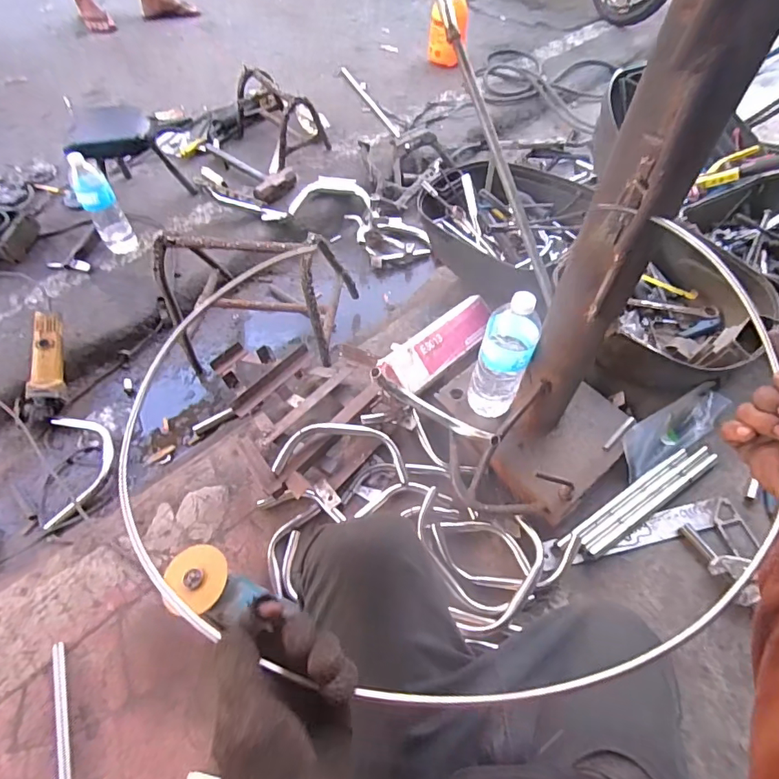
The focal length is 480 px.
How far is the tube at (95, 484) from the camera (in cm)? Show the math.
Opposite edges: (62, 417), (53, 531)
Real size ≈ 24.2 cm
Size in the image = √((62 - 53)² + (531 - 417)²) = 114 px
Distance from the camera = focal length × real size / size in the image = 480 × 24.2 / 114 = 101.9 cm
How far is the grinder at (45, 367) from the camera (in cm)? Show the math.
Opposite edges: (53, 312), (41, 422)
Real size ≈ 25.2 cm
Size in the image = √((53 - 41)² + (422 - 312)²) = 111 px
Distance from the camera = focal length × real size / size in the image = 480 × 25.2 / 111 = 109.0 cm
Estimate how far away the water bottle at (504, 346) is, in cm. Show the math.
Opposite edges: (526, 290), (484, 417)
Real size ≈ 21.1 cm
Size in the image = √((526 - 484)² + (417 - 290)²) = 134 px
Distance from the camera = focal length × real size / size in the image = 480 × 21.1 / 134 = 75.6 cm
